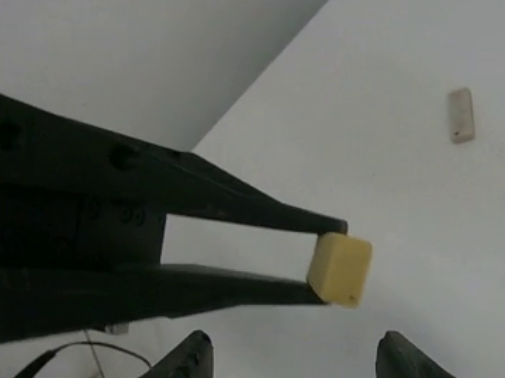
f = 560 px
Q: Tool tip moves 7 centimeters along its heading. Still short of the small beige block @ (341, 264) afterwards?
A: no
Q: Tell me whether the small beige block @ (341, 264) is left or right of the end effector.
A: right
